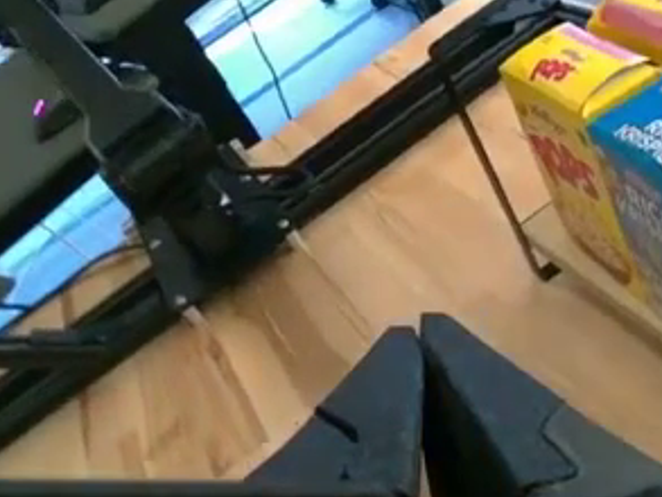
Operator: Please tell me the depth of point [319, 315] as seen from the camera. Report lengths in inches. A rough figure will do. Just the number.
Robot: 22
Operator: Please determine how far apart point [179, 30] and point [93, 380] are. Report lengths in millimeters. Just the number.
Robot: 496
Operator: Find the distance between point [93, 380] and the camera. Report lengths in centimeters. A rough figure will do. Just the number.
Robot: 64
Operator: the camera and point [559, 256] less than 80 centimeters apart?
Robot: yes
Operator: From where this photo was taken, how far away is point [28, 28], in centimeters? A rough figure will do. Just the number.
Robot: 58
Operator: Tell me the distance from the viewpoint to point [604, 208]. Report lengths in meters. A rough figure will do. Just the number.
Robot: 0.33
